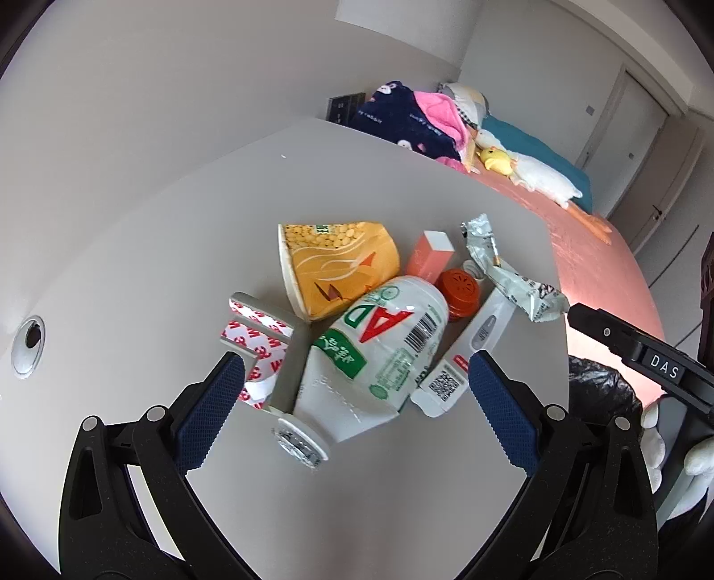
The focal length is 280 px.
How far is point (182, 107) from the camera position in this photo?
213 millimetres

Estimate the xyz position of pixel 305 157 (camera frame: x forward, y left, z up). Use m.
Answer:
(0.352, 0.074, 0.178)

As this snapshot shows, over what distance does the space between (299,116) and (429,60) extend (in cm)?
99.8

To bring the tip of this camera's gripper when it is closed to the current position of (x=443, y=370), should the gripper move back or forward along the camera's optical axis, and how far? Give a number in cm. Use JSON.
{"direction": "forward", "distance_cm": 3.4}

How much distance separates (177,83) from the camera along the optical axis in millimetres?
185

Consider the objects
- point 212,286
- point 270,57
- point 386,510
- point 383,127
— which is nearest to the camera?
point 386,510

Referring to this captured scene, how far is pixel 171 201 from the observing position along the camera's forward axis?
0.246 metres

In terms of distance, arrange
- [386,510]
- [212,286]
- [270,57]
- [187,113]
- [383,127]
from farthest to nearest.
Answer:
[383,127], [270,57], [187,113], [212,286], [386,510]

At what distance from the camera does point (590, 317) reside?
136 millimetres

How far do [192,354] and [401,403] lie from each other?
139mm

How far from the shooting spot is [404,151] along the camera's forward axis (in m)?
0.434

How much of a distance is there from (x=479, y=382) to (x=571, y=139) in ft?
10.686

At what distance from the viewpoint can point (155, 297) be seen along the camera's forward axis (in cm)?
17.5

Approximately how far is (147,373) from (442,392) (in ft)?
0.644

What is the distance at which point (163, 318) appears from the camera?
0.167 m

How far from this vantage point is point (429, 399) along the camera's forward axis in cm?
15.8

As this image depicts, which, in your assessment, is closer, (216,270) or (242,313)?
(242,313)

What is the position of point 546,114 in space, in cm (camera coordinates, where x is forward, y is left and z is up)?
(190.3, -190.3, 172.5)

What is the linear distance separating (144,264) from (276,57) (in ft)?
1.097

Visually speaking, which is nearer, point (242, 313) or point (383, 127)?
point (242, 313)

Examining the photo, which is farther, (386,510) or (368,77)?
(368,77)

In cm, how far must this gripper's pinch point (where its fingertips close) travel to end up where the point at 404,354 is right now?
3.9

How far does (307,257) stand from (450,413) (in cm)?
15.3

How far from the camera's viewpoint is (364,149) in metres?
0.406

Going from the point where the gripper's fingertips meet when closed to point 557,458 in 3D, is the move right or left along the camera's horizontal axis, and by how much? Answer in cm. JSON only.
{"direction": "right", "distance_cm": 4.9}

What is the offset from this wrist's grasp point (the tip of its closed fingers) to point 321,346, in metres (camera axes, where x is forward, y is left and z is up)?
(0.021, 0.021, 0.000)

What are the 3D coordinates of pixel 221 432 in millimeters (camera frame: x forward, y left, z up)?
(133, 82, -89)
